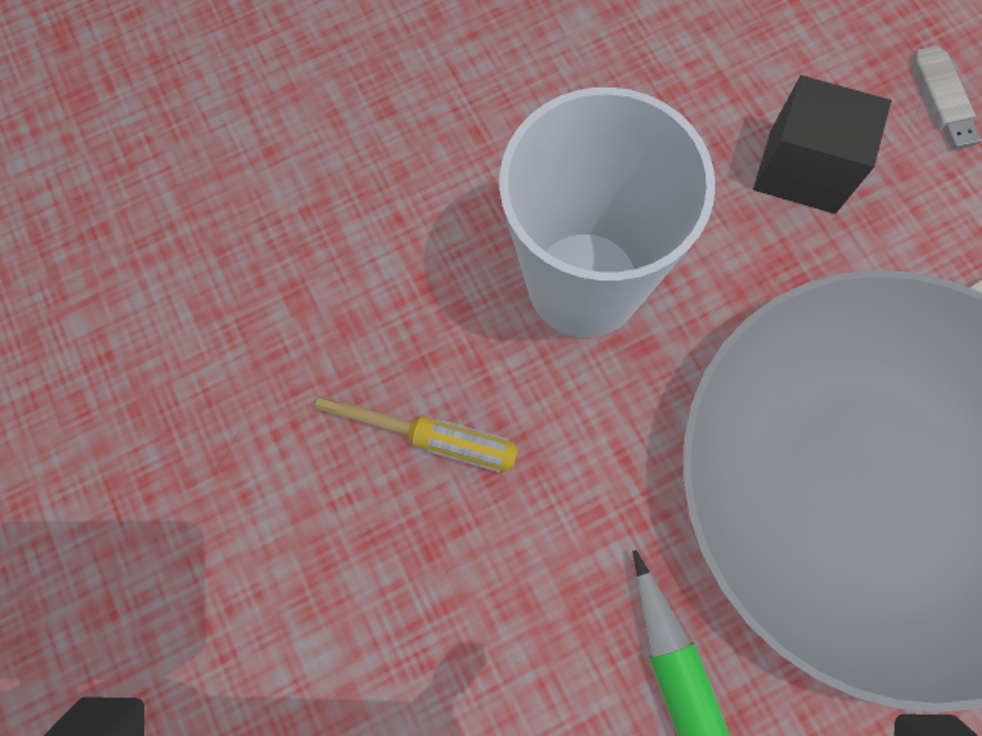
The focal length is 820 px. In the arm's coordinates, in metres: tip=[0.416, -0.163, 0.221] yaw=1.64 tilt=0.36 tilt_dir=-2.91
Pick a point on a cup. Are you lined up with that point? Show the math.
Cup: pixel (603, 203)
Going straight down, the gripper lands at: (519, 647)
Gap right in the image ≈ 0.033 m
Gap up in the image ≈ 0.182 m
Image right, in the arm's axes = (cos(yaw), sin(yaw)) = (cos(1.64), sin(1.64)) = (-0.069, 0.998)
Image up, in the arm's axes = (-sin(yaw), cos(yaw)) = (-0.998, -0.069)
Move = gap right × image right + gap up × image up = 0.033 × (-0.069, 0.998) + 0.182 × (-0.998, -0.069) = (-0.184, 0.020) m
Goal = tip + move = (0.416, -0.163) + (-0.184, 0.020) = (0.232, -0.143) m
Length of the move = √((-0.184)² + 0.020²) = 0.185 m
Lined up (within 0.02 m)? 0.185 ≥ 0.02, so no
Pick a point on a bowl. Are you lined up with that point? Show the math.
Bowl: pixel (850, 483)
Going straight down, the gripper lands at: (519, 647)
Gap right in the image ≈ 0.137 m
Gap up in the image ≈ 0.068 m
Image right, in the arm's axes = (cos(yaw), sin(yaw)) = (cos(1.64), sin(1.64)) = (-0.069, 0.998)
Image up, in the arm's axes = (-sin(yaw), cos(yaw)) = (-0.998, -0.069)
Move = gap right × image right + gap up × image up = 0.137 × (-0.069, 0.998) + 0.068 × (-0.998, -0.069) = (-0.077, 0.132) m
Goal = tip + move = (0.416, -0.163) + (-0.077, 0.132) = (0.339, -0.031) m
Length of the move = √((-0.077)² + 0.132²) = 0.153 m
Lined up (within 0.02 m)? 0.153 ≥ 0.02, so no
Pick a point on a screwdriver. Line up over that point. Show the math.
Screwdriver: pixel (438, 436)
Going straight down, the gripper lands at: (519, 647)
Gap right in the image ≈ -0.035 m
Gap up in the image ≈ 0.083 m
Image right, in the arm's axes = (cos(yaw), sin(yaw)) = (cos(1.64), sin(1.64)) = (-0.069, 0.998)
Image up, in the arm's axes = (-sin(yaw), cos(yaw)) = (-0.998, -0.069)
Move = gap right × image right + gap up × image up = -0.035 × (-0.069, 0.998) + 0.083 × (-0.998, -0.069) = (-0.080, -0.041) m
Goal = tip + move = (0.416, -0.163) + (-0.080, -0.041) = (0.336, -0.204) m
Length of the move = √((-0.080)² + (-0.041)²) = 0.090 m
Lined up before moving (within 0.02 m)? 0.090 ≥ 0.02, so no
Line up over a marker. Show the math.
Marker: pixel (677, 664)
Going straight down, the gripper lands at: (519, 647)
Gap right in the image ≈ 0.060 m
Gap up in the image ≈ -0.004 m
Image right, in the arm's axes = (cos(yaw), sin(yaw)) = (cos(1.64), sin(1.64)) = (-0.069, 0.998)
Image up, in the arm's axes = (-sin(yaw), cos(yaw)) = (-0.998, -0.069)
Move = gap right × image right + gap up × image up = 0.060 × (-0.069, 0.998) + (-0.004) × (-0.998, -0.069) = (0.000, 0.060) m
Goal = tip + move = (0.416, -0.163) + (0.000, 0.060) = (0.416, -0.103) m
Length of the move = √(0.000² + 0.060²) = 0.060 m
Lined up before moving (within 0.02 m)? 0.060 ≥ 0.02, so no
